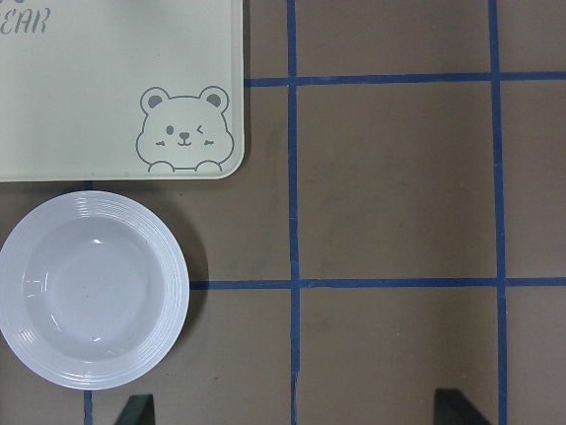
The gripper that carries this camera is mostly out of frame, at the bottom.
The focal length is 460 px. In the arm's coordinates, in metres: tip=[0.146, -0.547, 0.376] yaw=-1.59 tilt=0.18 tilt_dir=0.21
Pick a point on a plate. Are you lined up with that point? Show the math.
Plate: pixel (92, 283)
Spot straight below the gripper: (282, 311)
Error right in the picture: about -0.223 m
Error up in the picture: about 0.037 m
Picture right, in the arm's axes = (cos(yaw), sin(yaw)) = (cos(-1.59), sin(-1.59)) = (-0.019, -1.000)
Picture up, in the arm's axes = (-sin(yaw), cos(yaw)) = (1.000, -0.019)
Move = error right * picture right + error up * picture up = -0.223 * (-0.019, -1.000) + 0.037 * (1.000, -0.019) = (0.041, 0.222) m
Goal = tip + move = (0.146, -0.547) + (0.041, 0.222) = (0.187, -0.325) m
Length of the move = sqrt(0.041^2 + 0.222^2) = 0.226 m
Lined up (within 0.02 m)? 0.226 >= 0.02, so no
